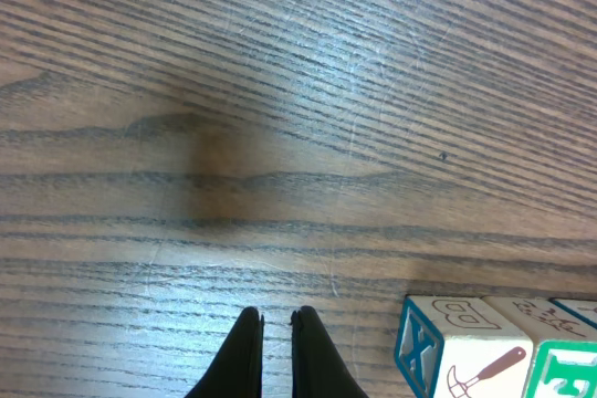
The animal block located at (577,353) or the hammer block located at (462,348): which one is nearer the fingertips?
hammer block
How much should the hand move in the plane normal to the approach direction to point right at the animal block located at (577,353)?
9.9 cm right and 2.2 cm down
